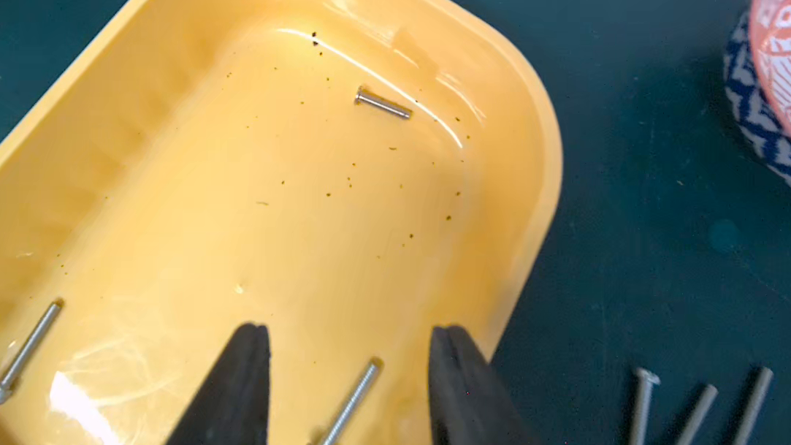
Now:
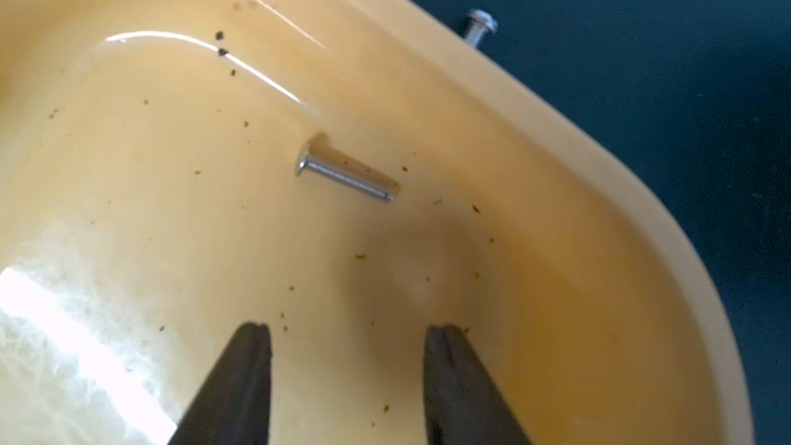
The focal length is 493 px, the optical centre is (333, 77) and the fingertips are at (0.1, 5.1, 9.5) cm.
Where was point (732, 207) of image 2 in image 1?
[627, 130]
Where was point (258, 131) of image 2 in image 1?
[334, 83]
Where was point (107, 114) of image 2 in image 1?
[256, 73]
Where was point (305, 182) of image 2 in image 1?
[360, 108]
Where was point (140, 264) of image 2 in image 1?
[272, 149]
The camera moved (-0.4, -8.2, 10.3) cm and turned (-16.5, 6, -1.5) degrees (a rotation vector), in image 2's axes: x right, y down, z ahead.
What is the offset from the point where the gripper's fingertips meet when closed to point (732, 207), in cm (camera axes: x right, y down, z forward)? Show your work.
Same point in image 1: (627, 130)
Lens distortion: small
With the camera's turn undone = (627, 130) rotated by (16.5, -6, 1.5) degrees = (563, -6)
Disparity in y = -6 - 207 = -213 px
Pixels from centre = -6 - 77 = -83 px
Depth = (focal length · move down - pixels from centre · move ahead) / disparity = (493 · (-8.2) - (-83) · 10.3) / (-213) = (-4042.6 - (-854.9)) / (-213) = -3187.7 / (-213) = 15.0 cm
Right of the camera ≈ 12.2 cm
Down from the camera ≈ 3.7 cm
From the fingertips = (right, down, depth) - fingertips = (12.2, 3.7, 15.0) - (0.1, 5.1, 9.5) = (12.1, -1.4, 5.5) cm
Would closing now pinch that exact spot? no
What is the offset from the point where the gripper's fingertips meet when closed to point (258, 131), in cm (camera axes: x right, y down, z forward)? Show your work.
Same point in image 1: (334, 83)
Lens distortion: small
With the camera's turn undone = (334, 83) rotated by (16.5, -6, 1.5) degrees = (283, -64)
Disparity in y = -64 - 131 = -195 px
Pixels from centre = -64 - 77 = -141 px
Depth = (focal length · move down - pixels from centre · move ahead) / disparity = (493 · (-8.2) - (-141) · 10.3) / (-195) = (-4042.6 - (-1452.3)) / (-195) = -2590.3 / (-195) = 13.3 cm
Right of the camera = (x - centre x) · depth / focal length = (258 - 333) · 13.3 / 493 = -2.0 cm
Down from the camera = (y - centre y) · depth / focal length = (131 - 77) · 13.3 / 493 = 1.5 cm
From the fingertips = (right, down, depth) - fingertips = (-2.0, 1.5, 13.3) - (0.1, 5.1, 9.5) = (-2.1, -3.6, 3.8) cm
Would closing now pinch that exact spot? no
